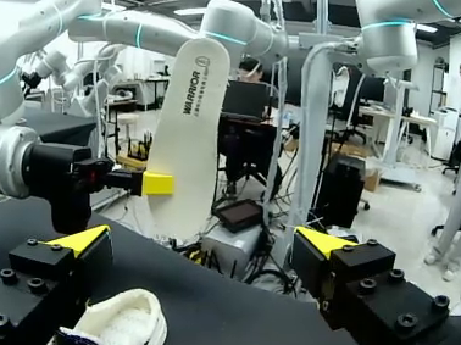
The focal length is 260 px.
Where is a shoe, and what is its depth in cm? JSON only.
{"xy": [123, 323], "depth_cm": 25.8}
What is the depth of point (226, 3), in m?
0.550
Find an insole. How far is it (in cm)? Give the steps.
Pixel: (183, 151)
Endpoints: (154, 134), (216, 141)
Size in the image = √((216 − 154)² + (141 − 134)²) = 62 px
Physical size ≈ 7.4 cm
Distance from the camera = focal length × physical size ÷ size in the image = 260 × 7.4 ÷ 62 = 31.0 cm
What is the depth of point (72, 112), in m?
1.889
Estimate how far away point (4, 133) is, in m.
0.257
